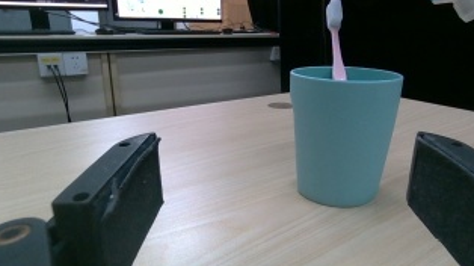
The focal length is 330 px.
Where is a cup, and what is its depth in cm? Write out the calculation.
Location: (344, 133)
Opposite edges: (295, 136), (390, 136)
Size in the image = 390 - 295 = 95 px
Real size: about 7.1 cm
Distance from the camera = focal length * real size / size in the image = 330 * 7.1 / 95 = 24.7 cm
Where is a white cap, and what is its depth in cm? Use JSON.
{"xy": [470, 2], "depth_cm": 23.3}
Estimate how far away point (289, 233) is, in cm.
22.6
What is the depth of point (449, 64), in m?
1.168
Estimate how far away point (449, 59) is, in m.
1.167
